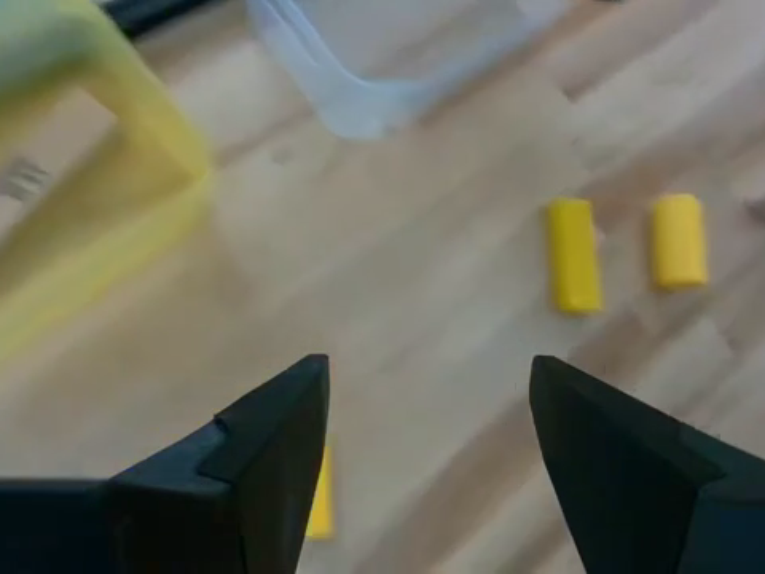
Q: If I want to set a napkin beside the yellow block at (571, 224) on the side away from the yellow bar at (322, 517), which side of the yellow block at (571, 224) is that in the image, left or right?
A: Right
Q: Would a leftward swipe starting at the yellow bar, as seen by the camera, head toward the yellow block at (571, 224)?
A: No
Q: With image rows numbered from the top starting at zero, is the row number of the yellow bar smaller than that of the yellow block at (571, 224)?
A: No
